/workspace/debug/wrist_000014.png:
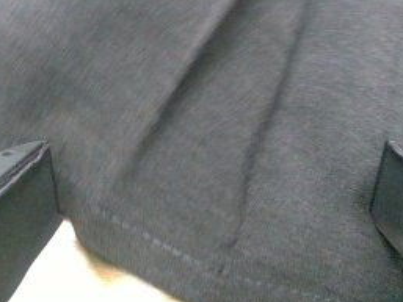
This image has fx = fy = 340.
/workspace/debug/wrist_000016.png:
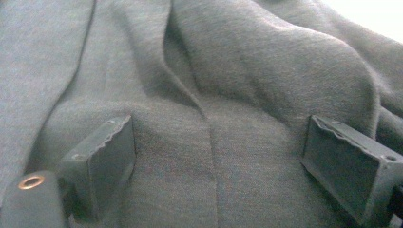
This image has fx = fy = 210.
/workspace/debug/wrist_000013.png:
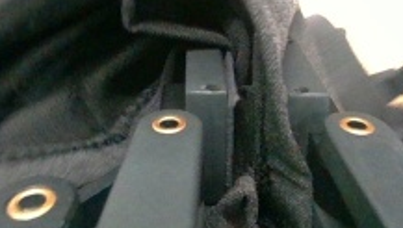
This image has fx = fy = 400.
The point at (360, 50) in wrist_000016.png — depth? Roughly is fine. 11 centimetres
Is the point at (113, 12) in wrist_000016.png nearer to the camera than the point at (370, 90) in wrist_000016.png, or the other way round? the point at (370, 90) in wrist_000016.png
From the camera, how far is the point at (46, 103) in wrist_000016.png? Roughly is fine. 10 centimetres
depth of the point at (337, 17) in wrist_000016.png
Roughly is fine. 12 centimetres
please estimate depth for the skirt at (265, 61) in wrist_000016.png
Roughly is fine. 10 centimetres
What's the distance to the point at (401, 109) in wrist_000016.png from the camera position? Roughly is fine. 10 centimetres
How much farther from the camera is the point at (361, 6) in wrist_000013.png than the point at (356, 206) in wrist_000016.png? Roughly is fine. 27 centimetres
